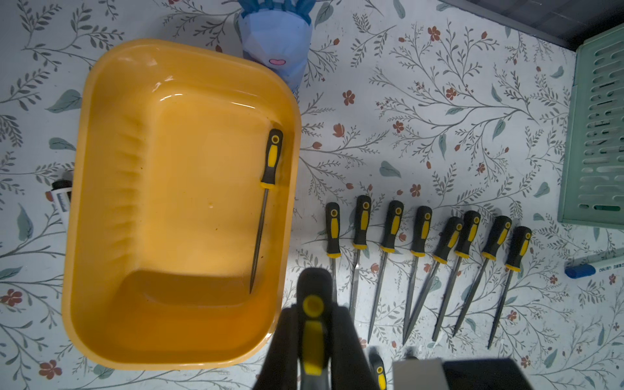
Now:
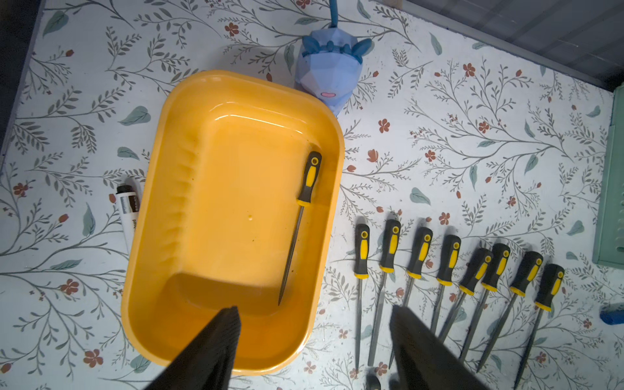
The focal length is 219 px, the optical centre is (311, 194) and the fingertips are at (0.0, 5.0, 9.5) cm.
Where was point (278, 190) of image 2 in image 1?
[240, 173]
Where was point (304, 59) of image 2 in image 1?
[243, 20]
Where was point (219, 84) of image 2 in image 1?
[150, 56]
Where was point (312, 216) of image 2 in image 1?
[278, 199]
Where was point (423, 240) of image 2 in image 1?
[395, 213]
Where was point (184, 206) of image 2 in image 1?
[133, 198]
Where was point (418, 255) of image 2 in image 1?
[390, 229]
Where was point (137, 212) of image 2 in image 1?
[71, 209]
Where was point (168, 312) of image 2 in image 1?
[127, 314]
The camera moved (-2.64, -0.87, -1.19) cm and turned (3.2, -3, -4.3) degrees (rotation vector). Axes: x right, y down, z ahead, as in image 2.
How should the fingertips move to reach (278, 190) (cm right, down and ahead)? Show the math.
In image 1: (240, 173)
Lens distortion: small
With the camera's turn undone = (240, 173) rotated by (-3.2, 3, 4.3) degrees = (254, 181)
Parallax in x = 254 - 278 = -24 px
Pixels from centre = 254 - 311 = -57 px
Depth = (focal length * move right - pixels from centre * move ahead) / parallax = (219 * (-2.64) - (-57) * (-1.19)) / (-24) = (-578.16 - 67.83) / (-24) = -645.99 / (-24) = 26.9 cm
Right of the camera = (x - centre x) * depth / focal length = (278 - 311) * 26.9 / 219 = -4.1 cm
Down from the camera = (y - centre y) * depth / focal length = (190 - 194) * 26.9 / 219 = -0.5 cm
Offset = (right, down, depth) - fingertips = (-4.1, -0.5, 26.9) - (0.0, 5.0, 9.5) = (-4.1, -5.5, 17.4) cm
Would closing now pinch that exact spot? no
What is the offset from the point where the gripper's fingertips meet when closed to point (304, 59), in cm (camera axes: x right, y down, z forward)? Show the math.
In image 1: (243, 20)
Lens distortion: small
With the camera's turn undone = (243, 20) rotated by (-3.2, 3, 4.3) degrees = (270, 37)
Parallax in x = 270 - 304 = -34 px
Pixels from centre = 270 - 311 = -41 px
Depth = (focal length * move right - pixels from centre * move ahead) / parallax = (219 * (-2.64) - (-41) * (-1.19)) / (-34) = (-578.16 - 48.79) / (-34) = -626.95 / (-34) = 18.4 cm
Right of the camera ~ -0.6 cm
Down from the camera ~ -10.7 cm
Offset = (right, down, depth) - fingertips = (-0.6, -10.7, 18.4) - (0.0, 5.0, 9.5) = (-0.6, -15.7, 8.9) cm
Would closing now pinch that exact spot? no
